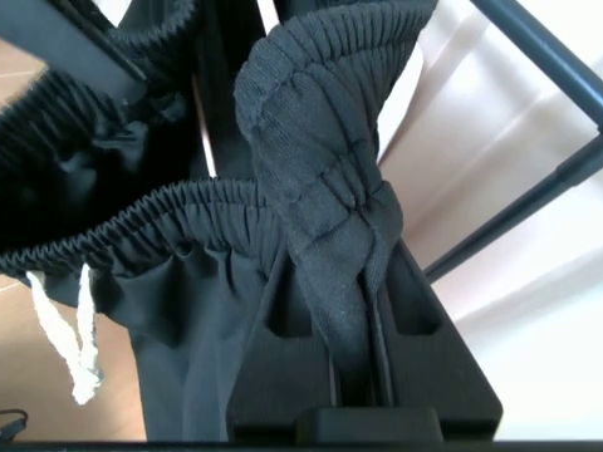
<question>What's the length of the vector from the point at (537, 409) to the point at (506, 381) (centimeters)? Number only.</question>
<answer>6.9</answer>
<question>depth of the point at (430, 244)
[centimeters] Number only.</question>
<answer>81.0</answer>
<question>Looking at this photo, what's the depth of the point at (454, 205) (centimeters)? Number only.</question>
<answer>73.3</answer>
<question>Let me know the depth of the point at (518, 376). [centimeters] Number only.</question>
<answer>75.6</answer>
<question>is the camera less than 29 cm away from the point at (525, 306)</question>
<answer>no</answer>
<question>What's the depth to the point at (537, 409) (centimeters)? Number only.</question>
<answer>75.2</answer>
